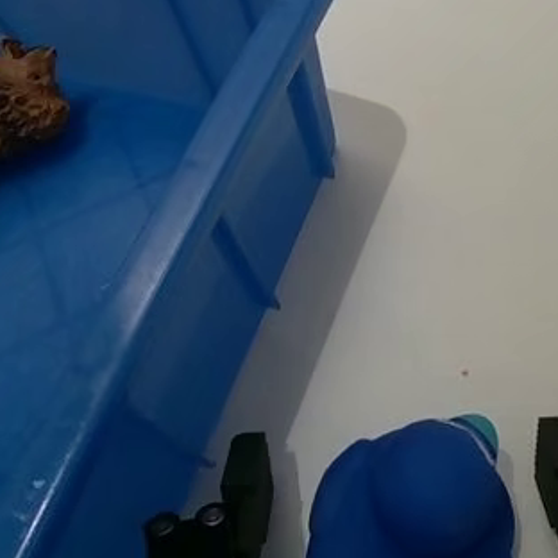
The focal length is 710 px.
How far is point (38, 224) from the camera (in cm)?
22.1
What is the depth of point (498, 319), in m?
0.198
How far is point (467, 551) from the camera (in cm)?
14.4
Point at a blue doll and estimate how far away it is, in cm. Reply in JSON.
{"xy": [410, 519], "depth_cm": 13.8}
